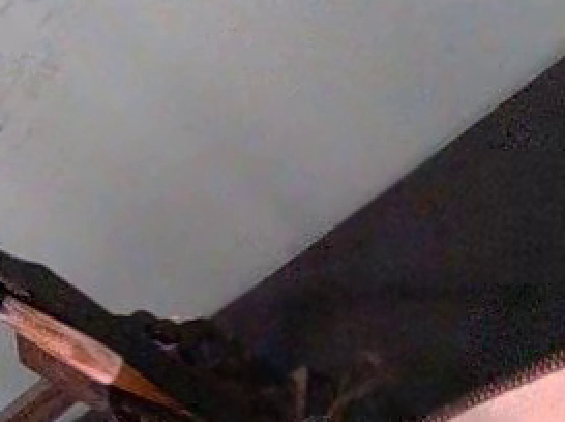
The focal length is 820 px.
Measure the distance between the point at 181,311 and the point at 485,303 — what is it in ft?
0.697

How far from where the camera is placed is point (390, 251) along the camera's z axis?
1.156ft

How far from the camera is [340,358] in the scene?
332 millimetres

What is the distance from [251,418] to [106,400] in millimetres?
57

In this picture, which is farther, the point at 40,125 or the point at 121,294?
the point at 121,294

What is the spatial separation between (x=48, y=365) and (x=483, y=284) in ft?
0.505

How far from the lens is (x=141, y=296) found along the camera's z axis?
45.2 cm

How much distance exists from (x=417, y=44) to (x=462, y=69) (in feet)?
0.076

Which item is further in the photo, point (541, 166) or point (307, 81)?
point (307, 81)

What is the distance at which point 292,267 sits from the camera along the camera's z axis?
409 mm

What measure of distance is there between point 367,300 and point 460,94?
0.102 metres

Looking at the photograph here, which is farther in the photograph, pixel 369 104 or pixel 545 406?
pixel 369 104

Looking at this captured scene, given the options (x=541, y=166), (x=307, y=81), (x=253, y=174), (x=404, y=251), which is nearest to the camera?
(x=541, y=166)

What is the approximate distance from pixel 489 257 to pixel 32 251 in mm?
250

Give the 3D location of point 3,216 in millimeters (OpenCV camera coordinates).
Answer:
(-148, 3, 421)

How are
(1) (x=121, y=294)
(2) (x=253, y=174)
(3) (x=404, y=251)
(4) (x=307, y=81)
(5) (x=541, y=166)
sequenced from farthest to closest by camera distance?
(1) (x=121, y=294), (2) (x=253, y=174), (4) (x=307, y=81), (3) (x=404, y=251), (5) (x=541, y=166)

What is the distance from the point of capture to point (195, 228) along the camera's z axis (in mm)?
420

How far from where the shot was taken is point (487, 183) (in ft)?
1.087

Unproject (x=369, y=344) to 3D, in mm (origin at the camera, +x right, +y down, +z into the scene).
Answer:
(34, 53, 323)

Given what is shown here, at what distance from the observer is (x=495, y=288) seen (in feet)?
0.950

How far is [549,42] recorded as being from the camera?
0.353 meters

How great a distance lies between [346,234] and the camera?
0.390 m

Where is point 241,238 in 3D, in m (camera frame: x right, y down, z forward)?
(-0.022, 0.015, 0.423)
